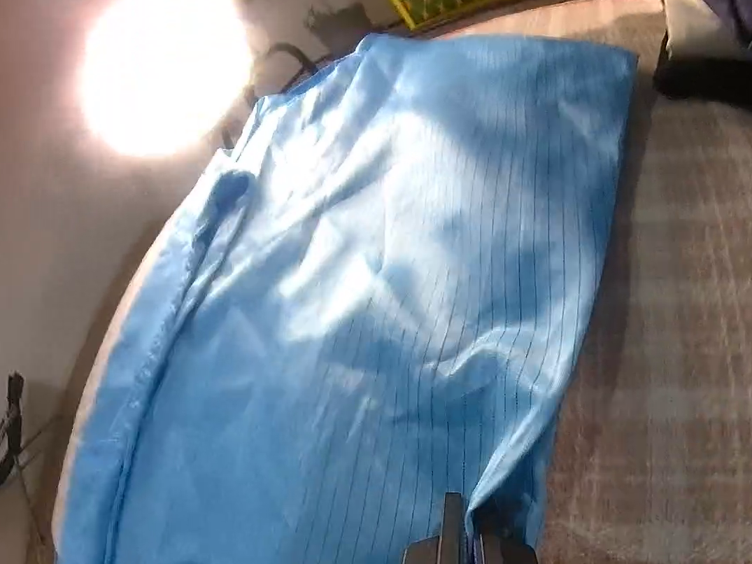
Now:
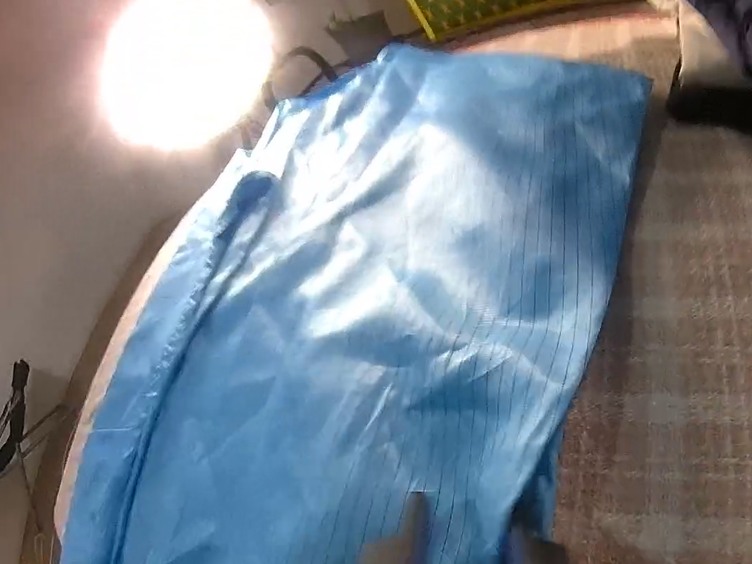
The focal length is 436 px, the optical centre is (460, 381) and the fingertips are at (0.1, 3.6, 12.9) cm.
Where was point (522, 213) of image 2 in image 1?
[503, 197]
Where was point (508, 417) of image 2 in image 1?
[493, 421]
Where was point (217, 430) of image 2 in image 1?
[199, 437]
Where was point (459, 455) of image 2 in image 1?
[441, 465]
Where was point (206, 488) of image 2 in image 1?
[190, 498]
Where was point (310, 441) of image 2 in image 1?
[290, 451]
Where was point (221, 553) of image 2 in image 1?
out of view
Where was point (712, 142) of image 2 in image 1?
[704, 117]
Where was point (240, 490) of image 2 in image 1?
[223, 499]
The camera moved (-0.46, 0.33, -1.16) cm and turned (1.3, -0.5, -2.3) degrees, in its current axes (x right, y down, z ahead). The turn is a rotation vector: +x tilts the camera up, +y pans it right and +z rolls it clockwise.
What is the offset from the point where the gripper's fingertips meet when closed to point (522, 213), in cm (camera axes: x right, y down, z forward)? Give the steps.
In image 1: (503, 197)
Lens distortion: small
Without the rotation = (503, 197) rotated by (-1.3, 0.5, 2.3) degrees = (514, 210)
Disparity in x = 514 - 522 = -8 px, too small to triangulate
Depth ≈ 18.6 cm
Right of the camera ≈ 2.8 cm
Down from the camera ≈ -7.6 cm
From the fingertips = (right, down, depth) - fingertips = (2.8, -7.6, 18.6) - (0.1, 3.6, 12.9) = (2.7, -11.2, 5.7) cm
Is that point where the fingertips would close? no
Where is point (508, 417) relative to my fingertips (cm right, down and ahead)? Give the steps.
In image 1: (493, 421)
Lens distortion: small
Without the rotation = (493, 421) rotated by (-1.3, 0.5, 2.3) degrees = (495, 432)
Disparity in y = 432 - 417 = 15 px
Pixels from centre = 432 - 381 = 51 px
Depth = (focal length * move down - pixels from centre * move ahead) / disparity = (436 * 0.33 - 51 * (-1.16)) / 15 = (143.88 - (-59.16)) / 15 = 203.04 / 15 = 13.5 cm
Right of the camera = (x - centre x) * depth / focal length = (508 - 460) * 13.5 / 436 = 1.5 cm
Down from the camera = (y - centre y) * depth / focal length = (417 - 381) * 13.5 / 436 = 1.1 cm
From the fingertips = (right, down, depth) - fingertips = (1.5, 1.1, 13.5) - (0.1, 3.6, 12.9) = (1.4, -2.5, 0.6) cm
Is that point where the fingertips would close? no
